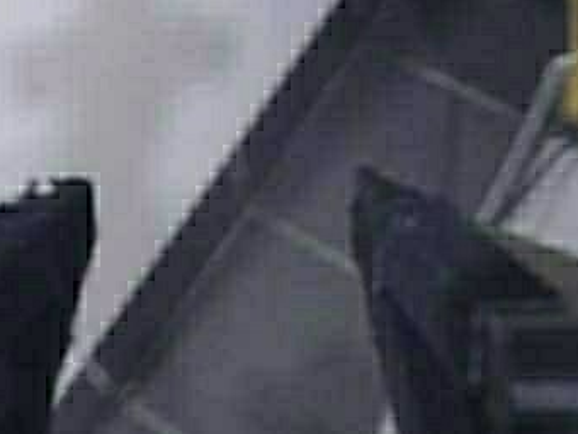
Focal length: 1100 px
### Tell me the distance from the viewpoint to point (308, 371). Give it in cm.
122.0

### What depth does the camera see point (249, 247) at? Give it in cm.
128.0

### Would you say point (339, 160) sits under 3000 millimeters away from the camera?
Yes

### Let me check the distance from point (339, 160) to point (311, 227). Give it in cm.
9.2

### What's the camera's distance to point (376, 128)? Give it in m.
1.330

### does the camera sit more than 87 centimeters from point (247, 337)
Yes

